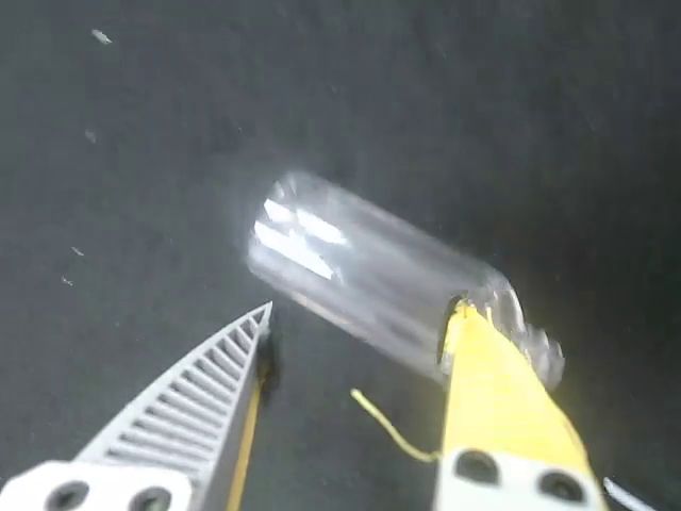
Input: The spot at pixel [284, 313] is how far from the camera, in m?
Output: ~0.214 m
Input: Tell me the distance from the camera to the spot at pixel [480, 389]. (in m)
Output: ~0.100 m
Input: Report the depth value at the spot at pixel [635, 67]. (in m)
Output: ~0.171 m
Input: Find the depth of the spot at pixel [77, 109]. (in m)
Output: ~0.235 m
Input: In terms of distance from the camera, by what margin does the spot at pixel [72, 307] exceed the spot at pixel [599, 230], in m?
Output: ~0.065 m
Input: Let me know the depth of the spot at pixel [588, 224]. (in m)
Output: ~0.179 m
